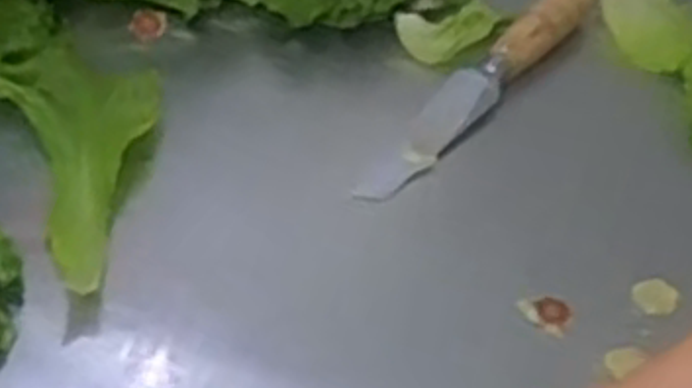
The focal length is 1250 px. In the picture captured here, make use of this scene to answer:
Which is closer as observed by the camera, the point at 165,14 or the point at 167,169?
the point at 167,169

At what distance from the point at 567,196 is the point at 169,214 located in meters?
0.213

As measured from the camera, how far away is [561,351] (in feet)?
2.070

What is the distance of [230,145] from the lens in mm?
679

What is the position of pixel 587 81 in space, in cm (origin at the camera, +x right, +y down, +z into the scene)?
(14.0, -6.6, 73.2)

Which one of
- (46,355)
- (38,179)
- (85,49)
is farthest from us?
(85,49)

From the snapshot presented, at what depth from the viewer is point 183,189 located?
0.664 m

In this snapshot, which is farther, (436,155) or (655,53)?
(655,53)

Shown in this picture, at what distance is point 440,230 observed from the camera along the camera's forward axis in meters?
0.658

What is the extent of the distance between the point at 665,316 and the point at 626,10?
0.743 feet

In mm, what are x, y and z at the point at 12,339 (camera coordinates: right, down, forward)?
(-157, 69, 583)

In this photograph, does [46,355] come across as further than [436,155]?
No

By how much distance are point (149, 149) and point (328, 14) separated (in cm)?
14.8

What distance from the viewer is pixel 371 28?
2.472 feet

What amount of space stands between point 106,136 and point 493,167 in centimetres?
20.8

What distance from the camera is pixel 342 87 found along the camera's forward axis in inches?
28.88

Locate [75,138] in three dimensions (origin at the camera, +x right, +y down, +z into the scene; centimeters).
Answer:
(-14.5, -3.0, 66.2)

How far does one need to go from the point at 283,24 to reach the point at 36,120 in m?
0.165

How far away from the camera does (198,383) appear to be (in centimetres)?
58.5

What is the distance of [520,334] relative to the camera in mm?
638

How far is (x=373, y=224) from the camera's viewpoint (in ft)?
2.169

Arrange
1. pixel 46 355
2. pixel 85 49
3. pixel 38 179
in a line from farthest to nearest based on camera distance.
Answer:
pixel 85 49 > pixel 38 179 > pixel 46 355

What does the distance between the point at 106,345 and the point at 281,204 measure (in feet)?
0.406
